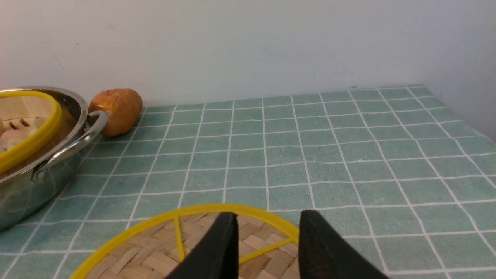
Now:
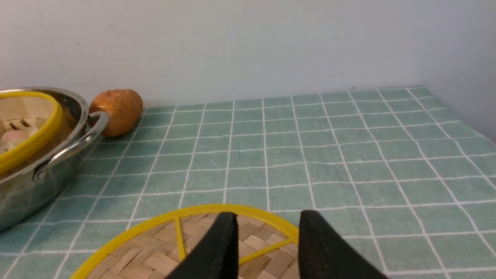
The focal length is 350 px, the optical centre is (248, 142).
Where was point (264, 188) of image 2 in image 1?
[264, 188]
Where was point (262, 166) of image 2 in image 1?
[262, 166]
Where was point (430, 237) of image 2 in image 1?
[430, 236]
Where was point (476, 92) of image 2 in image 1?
[476, 91]
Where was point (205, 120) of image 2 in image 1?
[205, 119]
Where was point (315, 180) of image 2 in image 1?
[315, 179]
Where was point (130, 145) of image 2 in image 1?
[129, 144]
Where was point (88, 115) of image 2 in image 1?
[87, 115]
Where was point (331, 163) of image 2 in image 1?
[331, 162]
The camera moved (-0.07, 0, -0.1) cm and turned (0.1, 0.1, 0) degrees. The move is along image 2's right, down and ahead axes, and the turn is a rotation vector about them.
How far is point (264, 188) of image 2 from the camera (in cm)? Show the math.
Match in image 1: (264, 188)
Lens distortion: small
Without the rotation = (264, 188) rotated by (-0.1, -0.1, 0) degrees = (263, 189)
Shift in x = 263 - 264 = -1 px, too small to triangulate
Estimated depth ≈ 35.6 cm
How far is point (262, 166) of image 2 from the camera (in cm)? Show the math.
Match in image 1: (262, 166)
Lens distortion: small
Without the rotation = (262, 166) rotated by (-0.1, -0.1, 0) degrees = (261, 167)
Shift in x = 261 - 262 = -1 px, too small to triangulate
Estimated depth ≈ 38.6 cm
